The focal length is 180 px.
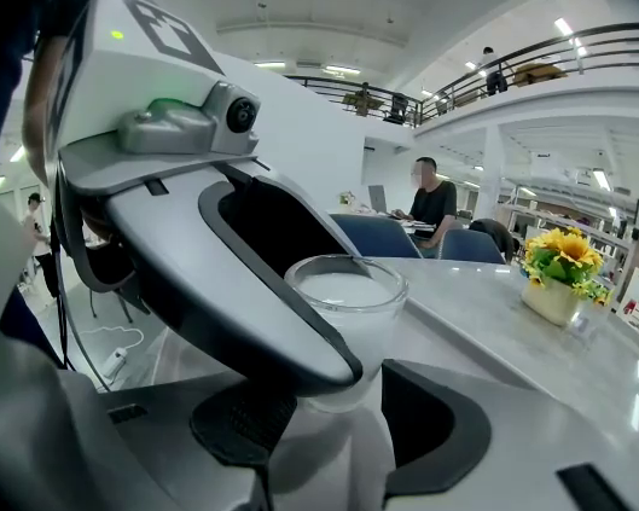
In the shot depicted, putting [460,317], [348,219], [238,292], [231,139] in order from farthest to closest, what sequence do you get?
[348,219], [460,317], [231,139], [238,292]

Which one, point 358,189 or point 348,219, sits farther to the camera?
point 358,189

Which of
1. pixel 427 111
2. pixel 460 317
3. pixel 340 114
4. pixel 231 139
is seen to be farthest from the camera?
pixel 427 111

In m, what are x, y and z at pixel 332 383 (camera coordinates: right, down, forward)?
(0.004, 0.047, 0.058)

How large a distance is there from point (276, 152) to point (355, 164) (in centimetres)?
126.5

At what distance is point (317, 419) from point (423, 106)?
18.765 feet

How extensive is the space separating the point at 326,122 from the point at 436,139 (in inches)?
103.13

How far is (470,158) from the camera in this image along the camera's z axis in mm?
3831

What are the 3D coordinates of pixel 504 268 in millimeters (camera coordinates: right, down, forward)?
(634, 35, 448)

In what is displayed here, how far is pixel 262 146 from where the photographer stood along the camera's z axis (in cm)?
231.3

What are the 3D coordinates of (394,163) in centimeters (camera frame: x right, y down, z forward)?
(192.7, -246.2, 433.2)

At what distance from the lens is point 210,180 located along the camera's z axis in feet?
0.289

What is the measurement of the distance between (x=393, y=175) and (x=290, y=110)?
126.34 inches

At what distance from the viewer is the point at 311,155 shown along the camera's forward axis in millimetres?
2549

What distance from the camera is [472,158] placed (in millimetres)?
3744

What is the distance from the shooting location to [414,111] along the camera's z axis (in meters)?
3.581

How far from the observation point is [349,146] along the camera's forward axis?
267.9 centimetres

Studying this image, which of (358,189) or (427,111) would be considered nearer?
(358,189)

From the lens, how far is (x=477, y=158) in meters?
3.643

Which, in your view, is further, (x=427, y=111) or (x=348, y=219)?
(x=427, y=111)

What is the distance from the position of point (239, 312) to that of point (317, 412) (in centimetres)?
11.3

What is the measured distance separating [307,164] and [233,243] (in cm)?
285.6

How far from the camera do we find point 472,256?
55.7 centimetres
